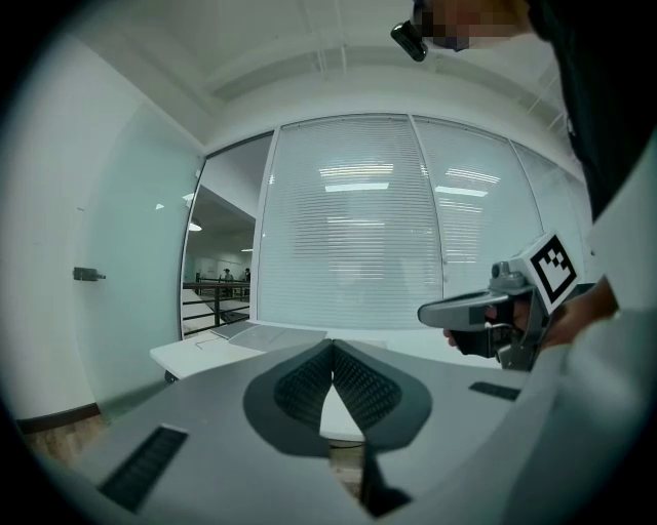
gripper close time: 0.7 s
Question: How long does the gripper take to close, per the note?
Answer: The gripper close time is 0.7 s.

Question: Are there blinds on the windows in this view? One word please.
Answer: Yes

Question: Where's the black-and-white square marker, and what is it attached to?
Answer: It's on the white block mounted on the handheld device at the right.

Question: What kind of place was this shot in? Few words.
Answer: Indoor office-type room

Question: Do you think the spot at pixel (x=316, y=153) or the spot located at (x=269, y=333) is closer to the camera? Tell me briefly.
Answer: The spot located at (x=269, y=333), I think.

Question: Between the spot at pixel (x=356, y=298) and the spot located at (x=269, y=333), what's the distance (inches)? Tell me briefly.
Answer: 18.7 in

